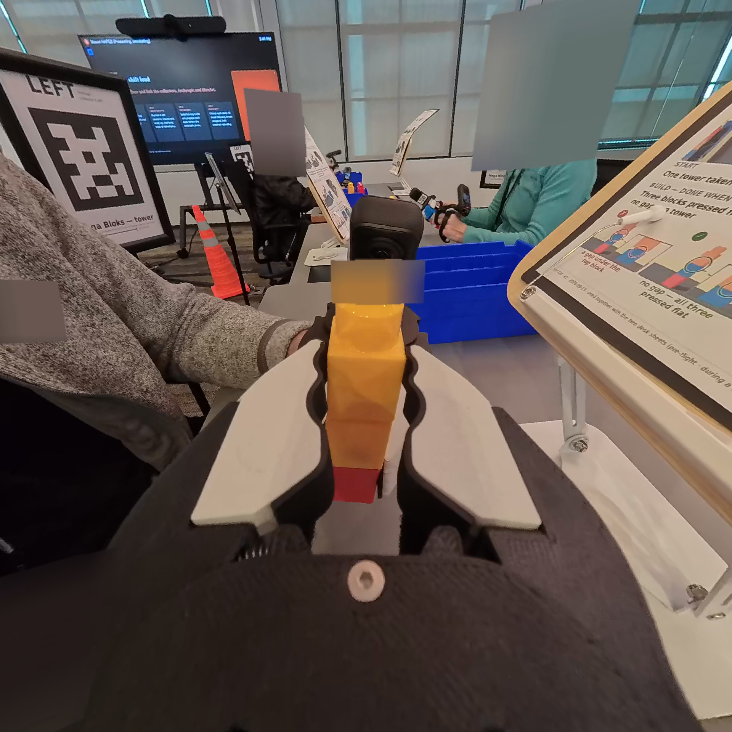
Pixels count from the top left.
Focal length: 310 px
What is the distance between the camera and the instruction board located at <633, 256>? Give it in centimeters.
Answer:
20.9 centimeters
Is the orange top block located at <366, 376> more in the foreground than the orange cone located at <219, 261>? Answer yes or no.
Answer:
yes
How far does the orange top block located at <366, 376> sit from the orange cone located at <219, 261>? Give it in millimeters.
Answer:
2853 millimeters
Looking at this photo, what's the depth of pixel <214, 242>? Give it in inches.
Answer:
97.9 inches
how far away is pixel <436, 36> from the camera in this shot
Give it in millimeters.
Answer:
3827 millimeters
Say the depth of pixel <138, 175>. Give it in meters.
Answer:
0.678 meters
